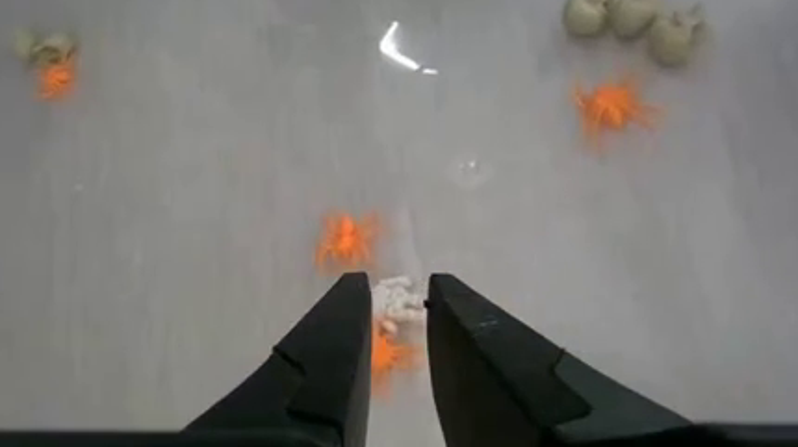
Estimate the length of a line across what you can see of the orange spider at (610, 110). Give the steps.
Physical size ≈ 2.1 cm
Endpoints: (582, 119), (641, 102)
Size in the image = sqrt((641 - 582)^2 + (119 - 102)^2) = 61 px
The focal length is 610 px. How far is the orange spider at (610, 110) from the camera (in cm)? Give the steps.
Distance = focal length * physical size / size in the image = 610 * 2.1 / 61 = 21.0 cm
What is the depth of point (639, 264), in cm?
20.3
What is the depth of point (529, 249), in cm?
21.8
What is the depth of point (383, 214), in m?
0.243
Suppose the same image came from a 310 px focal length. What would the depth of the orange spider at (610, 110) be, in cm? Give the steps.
Distance = focal length * physical size / size in the image = 310 * 2.1 / 61 = 10.7 cm
